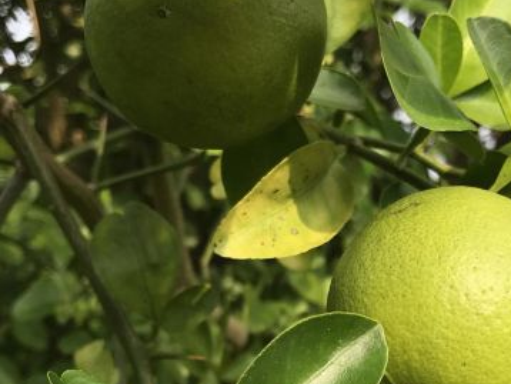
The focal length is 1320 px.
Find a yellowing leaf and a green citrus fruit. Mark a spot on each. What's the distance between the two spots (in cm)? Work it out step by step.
Yellowing leaf: at (290, 207), depth ≈ 42.6 cm
Green citrus fruit: at (463, 310), depth ≈ 38.3 cm
Offset across the image ≈ 6.2 cm
Depth offset = 42.6 - 38.3 = 4.3 cm
Distance = √(offset across the image² + depth offset²) = √(6.2² + 4.3²) = 7.5 cm
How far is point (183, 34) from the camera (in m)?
0.39
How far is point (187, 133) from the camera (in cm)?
40.9
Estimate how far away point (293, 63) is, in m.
0.41
